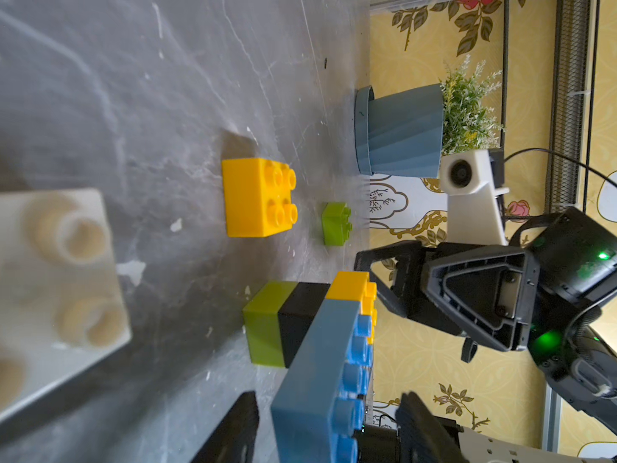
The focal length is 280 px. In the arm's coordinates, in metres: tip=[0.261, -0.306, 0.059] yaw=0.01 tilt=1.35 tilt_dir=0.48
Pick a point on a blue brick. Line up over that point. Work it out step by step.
Blue brick: pixel (318, 409)
Spot straight below the gripper: (192, 390)
Offset right in the picture ≈ -0.010 m, after correcting for the viewing angle (in raw pixels, the point is right of the landing spot)
Offset up in the picture ≈ 0.005 m, after correcting for the viewing angle (in raw pixels, the point is below the landing spot)
Picture right, in the arm's axes = (cos(yaw), sin(yaw)) = (cos(0.01), sin(0.01)) = (1.000, 0.010)
Picture up, in the arm's axes = (-sin(yaw), cos(yaw)) = (-0.010, 1.000)
Move = offset right × picture right + offset up × picture up = -0.010 × (1.000, 0.010) + 0.005 × (-0.010, 1.000) = (-0.010, 0.005) m
Goal = tip + move = (0.261, -0.306) + (-0.010, 0.005) = (0.251, -0.301) m
Length of the move = √((-0.010)² + 0.005²) = 0.011 m
Lined up before the move (within 0.02 m)? 0.011 < 0.02, so yes
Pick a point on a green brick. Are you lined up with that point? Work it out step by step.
Green brick: pixel (261, 310)
Spot straight below the gripper: (192, 390)
Offset right in the picture ≈ 0.035 m
Offset up in the picture ≈ 0.022 m
Picture right, in the arm's axes = (cos(yaw), sin(yaw)) = (cos(0.01), sin(0.01)) = (1.000, 0.010)
Picture up, in the arm's axes = (-sin(yaw), cos(yaw)) = (-0.010, 1.000)
Move = offset right × picture right + offset up × picture up = 0.035 × (1.000, 0.010) + 0.022 × (-0.010, 1.000) = (0.035, 0.022) m
Goal = tip + move = (0.261, -0.306) + (0.035, 0.022) = (0.296, -0.284) m
Length of the move = √(0.035² + 0.022²) = 0.041 m
Lined up (within 0.02 m)? 0.041 ≥ 0.02, so no
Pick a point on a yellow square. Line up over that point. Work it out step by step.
Yellow square: pixel (258, 181)
Spot straight below the gripper: (192, 390)
Offset right in the picture ≈ 0.017 m
Offset up in the picture ≈ 0.076 m
Picture right, in the arm's axes = (cos(yaw), sin(yaw)) = (cos(0.01), sin(0.01)) = (1.000, 0.010)
Picture up, in the arm's axes = (-sin(yaw), cos(yaw)) = (-0.010, 1.000)
Move = offset right × picture right + offset up × picture up = 0.017 × (1.000, 0.010) + 0.076 × (-0.010, 1.000) = (0.016, 0.076) m
Goal = tip + move = (0.261, -0.306) + (0.016, 0.076) = (0.277, -0.230) m
Length of the move = √(0.016² + 0.076²) = 0.078 m
Lined up before the move (within 0.02 m)? 0.078 ≥ 0.02, so no
